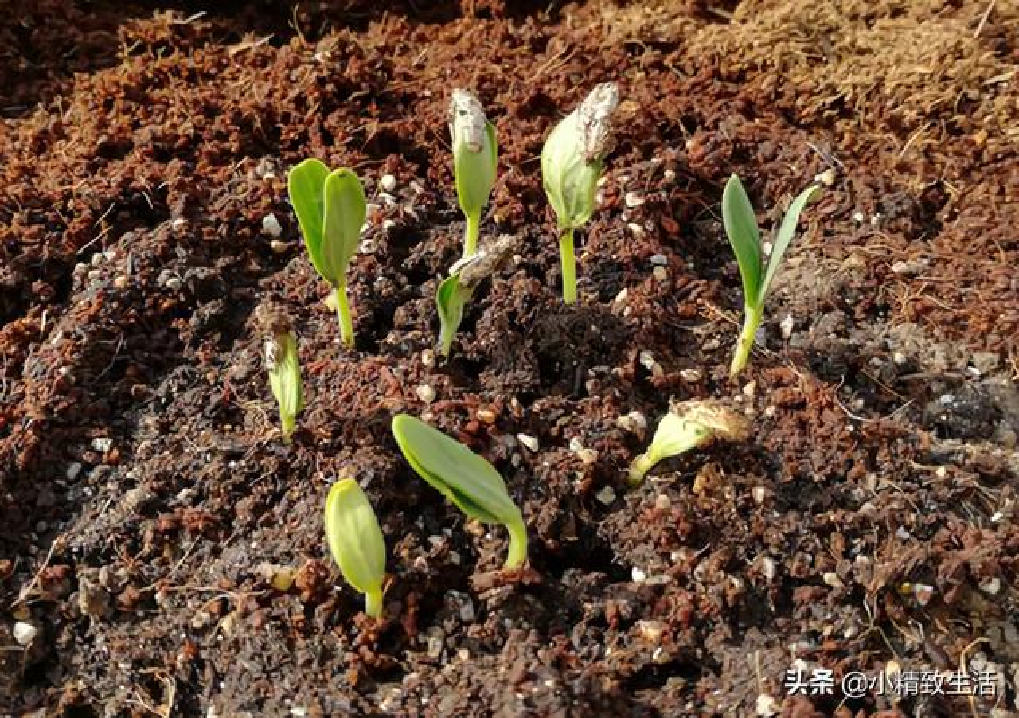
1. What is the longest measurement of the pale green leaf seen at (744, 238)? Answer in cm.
~2.4 centimeters
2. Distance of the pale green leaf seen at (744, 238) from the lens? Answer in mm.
~322 millimeters
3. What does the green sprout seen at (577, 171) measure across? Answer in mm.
~11 millimeters
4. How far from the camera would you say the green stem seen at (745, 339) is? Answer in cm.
~33.1 centimeters
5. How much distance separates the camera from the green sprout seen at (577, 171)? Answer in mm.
~329 millimeters
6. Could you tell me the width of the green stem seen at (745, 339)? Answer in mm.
~3 millimeters
